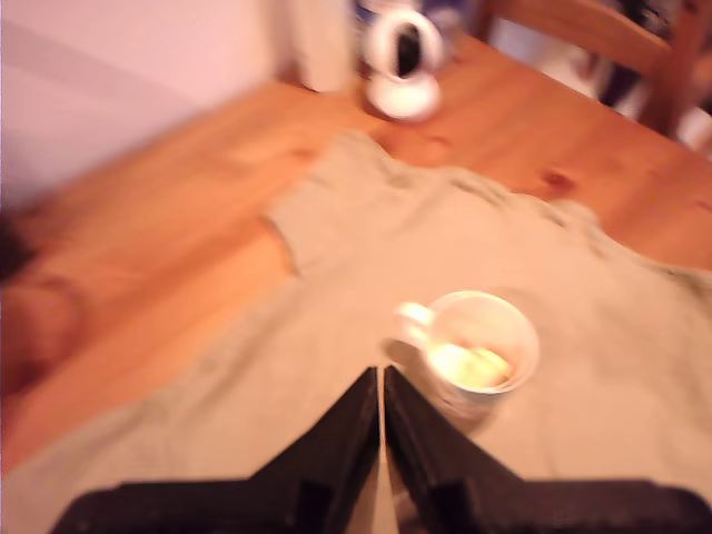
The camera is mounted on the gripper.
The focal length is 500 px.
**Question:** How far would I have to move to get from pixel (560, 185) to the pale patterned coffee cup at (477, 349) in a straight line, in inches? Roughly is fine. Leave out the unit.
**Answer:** 10

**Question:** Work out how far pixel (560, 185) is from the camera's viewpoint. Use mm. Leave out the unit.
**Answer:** 571

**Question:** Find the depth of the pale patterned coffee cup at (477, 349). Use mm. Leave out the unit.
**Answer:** 422

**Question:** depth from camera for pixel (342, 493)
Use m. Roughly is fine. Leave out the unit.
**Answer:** 0.07

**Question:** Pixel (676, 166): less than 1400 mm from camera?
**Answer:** Yes

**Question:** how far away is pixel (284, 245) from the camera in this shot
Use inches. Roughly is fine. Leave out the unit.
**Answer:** 21

